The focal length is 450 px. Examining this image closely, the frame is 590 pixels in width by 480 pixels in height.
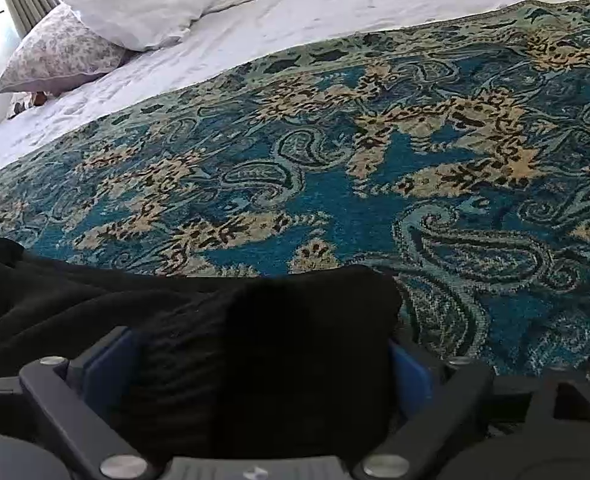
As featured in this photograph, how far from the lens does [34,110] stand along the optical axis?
1.121 meters

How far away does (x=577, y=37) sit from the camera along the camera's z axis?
280 mm

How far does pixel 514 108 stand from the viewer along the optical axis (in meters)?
0.237

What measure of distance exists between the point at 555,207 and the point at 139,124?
17.26 inches

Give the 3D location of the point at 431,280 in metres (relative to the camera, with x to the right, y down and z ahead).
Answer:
(0.053, 0.016, 0.169)

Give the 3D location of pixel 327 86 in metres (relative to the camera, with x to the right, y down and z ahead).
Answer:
(0.028, -0.128, 0.362)

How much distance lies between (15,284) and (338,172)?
21.8cm

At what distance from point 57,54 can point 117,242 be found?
98.4 centimetres

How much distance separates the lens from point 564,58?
0.267m

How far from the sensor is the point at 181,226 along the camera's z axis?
267 mm

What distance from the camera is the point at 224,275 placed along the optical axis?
21.6 centimetres

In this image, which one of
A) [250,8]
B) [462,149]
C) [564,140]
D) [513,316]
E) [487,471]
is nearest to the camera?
[487,471]

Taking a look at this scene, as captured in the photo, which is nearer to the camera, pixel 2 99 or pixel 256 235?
pixel 256 235

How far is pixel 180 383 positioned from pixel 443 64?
308mm

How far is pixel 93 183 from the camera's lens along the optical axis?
0.385 meters

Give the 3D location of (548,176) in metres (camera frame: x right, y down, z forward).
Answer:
(0.120, -0.029, 0.187)

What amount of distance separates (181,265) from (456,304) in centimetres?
14.4

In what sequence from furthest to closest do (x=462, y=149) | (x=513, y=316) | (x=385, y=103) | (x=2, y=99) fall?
1. (x=2, y=99)
2. (x=385, y=103)
3. (x=462, y=149)
4. (x=513, y=316)

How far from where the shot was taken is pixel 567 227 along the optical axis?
6.26 inches

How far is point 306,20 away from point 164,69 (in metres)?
0.264

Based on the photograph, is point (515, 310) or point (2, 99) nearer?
point (515, 310)

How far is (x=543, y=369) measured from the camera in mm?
122
